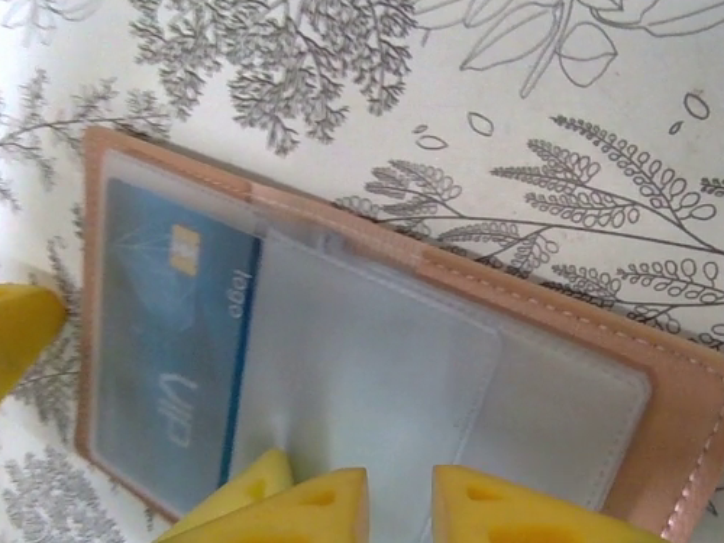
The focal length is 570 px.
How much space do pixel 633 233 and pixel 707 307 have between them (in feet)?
0.053

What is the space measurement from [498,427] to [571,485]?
0.016 meters

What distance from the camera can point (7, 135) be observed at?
0.187 meters

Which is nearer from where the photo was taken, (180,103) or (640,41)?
(640,41)

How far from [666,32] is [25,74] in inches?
6.92

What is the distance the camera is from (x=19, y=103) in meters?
0.180

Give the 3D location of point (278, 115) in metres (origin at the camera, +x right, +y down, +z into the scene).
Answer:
(-0.018, -0.034, 0.126)

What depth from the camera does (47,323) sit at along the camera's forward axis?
0.589 feet

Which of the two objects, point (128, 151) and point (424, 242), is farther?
point (128, 151)

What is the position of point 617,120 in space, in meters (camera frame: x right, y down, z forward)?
(0.041, -0.024, 0.089)

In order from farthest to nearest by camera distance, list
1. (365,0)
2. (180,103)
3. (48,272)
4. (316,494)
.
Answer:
(48,272)
(180,103)
(365,0)
(316,494)

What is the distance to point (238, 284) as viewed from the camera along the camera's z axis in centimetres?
13.7

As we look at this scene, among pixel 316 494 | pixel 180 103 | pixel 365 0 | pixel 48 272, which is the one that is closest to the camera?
pixel 316 494

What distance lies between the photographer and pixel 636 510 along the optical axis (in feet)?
0.312

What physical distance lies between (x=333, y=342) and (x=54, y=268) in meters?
0.111

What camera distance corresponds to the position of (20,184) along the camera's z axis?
187 mm

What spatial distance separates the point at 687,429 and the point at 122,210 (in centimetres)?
14.3

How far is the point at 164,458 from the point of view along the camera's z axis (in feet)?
0.539

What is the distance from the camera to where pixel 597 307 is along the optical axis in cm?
9.5

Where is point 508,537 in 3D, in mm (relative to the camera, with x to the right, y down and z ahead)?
(18, 33, 69)

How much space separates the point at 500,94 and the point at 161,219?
9.3 cm

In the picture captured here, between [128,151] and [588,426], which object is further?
[128,151]

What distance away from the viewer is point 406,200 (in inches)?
4.41
